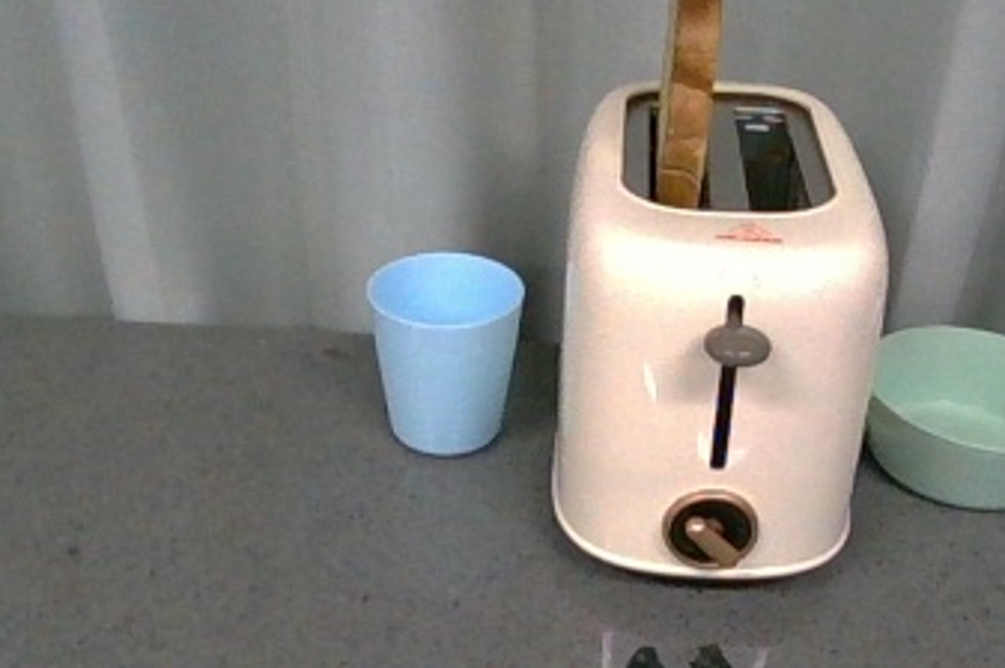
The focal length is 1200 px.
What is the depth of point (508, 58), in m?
0.65
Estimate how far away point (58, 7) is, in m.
0.61
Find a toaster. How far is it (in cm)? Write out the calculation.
Location: (723, 317)
Endpoints: (565, 321), (877, 342)
Apparent span = sqrt((877 - 565)^2 + (342 - 321)^2) = 313 px
Physical span ≈ 12.5 cm
Depth = focal length * physical span / apparent span = 1200 * 12.5 / 313 = 47.9 cm
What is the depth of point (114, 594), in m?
0.52
